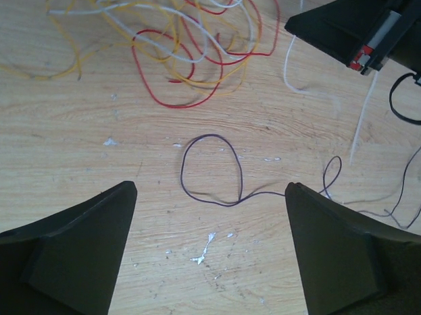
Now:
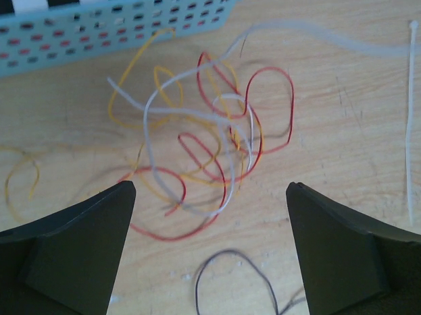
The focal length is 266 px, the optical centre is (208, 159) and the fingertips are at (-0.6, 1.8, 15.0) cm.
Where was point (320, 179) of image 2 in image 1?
[299, 106]
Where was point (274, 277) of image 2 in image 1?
[245, 169]
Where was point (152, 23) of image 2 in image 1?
out of view
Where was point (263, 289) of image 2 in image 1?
[235, 176]
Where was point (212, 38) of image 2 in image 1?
out of view
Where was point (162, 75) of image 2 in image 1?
out of view
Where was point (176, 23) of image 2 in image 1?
out of view
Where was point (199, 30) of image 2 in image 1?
out of view
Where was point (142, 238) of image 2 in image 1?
[150, 98]
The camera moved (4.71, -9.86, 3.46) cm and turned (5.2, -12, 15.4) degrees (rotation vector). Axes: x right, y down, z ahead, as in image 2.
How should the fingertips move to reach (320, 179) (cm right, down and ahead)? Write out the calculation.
Match in image 1: (299, 106)
Lens distortion: small
Corrected for the turn = (299, 106) rotated by (-5.2, 12, -15.4) degrees = (348, 95)
Shift in y = 95 − 179 = -84 px
Pixels from centre = 95 − 159 = -64 px
Depth = (focal length × move down − pixels from centre × move ahead) ÷ shift = (266 × (-9.86) − (-64) × 3.46) ÷ (-84) = (-2622.76 − (-221.44)) ÷ (-84) = -2401.32 ÷ (-84) = 28.6 cm
Right of the camera = (x − centre x) × depth ÷ focal length = (320 − 208) × 28.6 ÷ 266 = 12.0 cm
Down from the camera = (y − centre y) × depth ÷ focal length = (179 − 159) × 28.6 ÷ 266 = 2.2 cm
Offset = (right, down, depth) − fingertips = (12.0, 2.2, 28.6) − (-0.6, 1.8, 15.0) = (12.6, 0.4, 13.6) cm
Between the fingers? no
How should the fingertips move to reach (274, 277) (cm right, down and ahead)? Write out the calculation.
Match in image 1: (245, 169)
Lens distortion: small
Corrected for the turn = (245, 169) rotated by (-5.2, 12, -15.4) degrees = (309, 176)
Shift in y = 176 − 277 = -101 px
Pixels from centre = 176 − 159 = 17 px
Depth = (focal length × move down − pixels from centre × move ahead) ÷ shift = (266 × (-9.86) − 17 × 3.46) ÷ (-101) = (-2622.76 − 58.82) ÷ (-101) = -2681.58 ÷ (-101) = 26.6 cm
Right of the camera = (x − centre x) × depth ÷ focal length = (274 − 208) × 26.6 ÷ 266 = 6.6 cm
Down from the camera = (y − centre y) × depth ÷ focal length = (277 − 159) × 26.6 ÷ 266 = 11.8 cm
Offset = (right, down, depth) − fingertips = (6.6, 11.8, 26.6) − (-0.6, 1.8, 15.0) = (7.2, 10.0, 11.6) cm
Between the fingers? no
